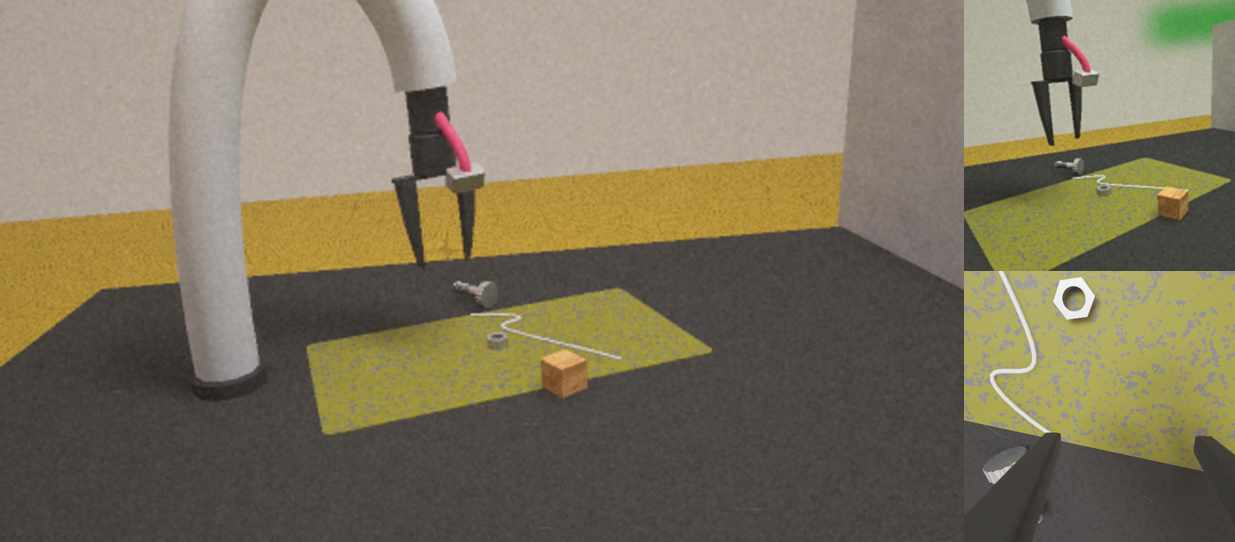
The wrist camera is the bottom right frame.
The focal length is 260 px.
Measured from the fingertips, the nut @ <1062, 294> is 4.8 in away.
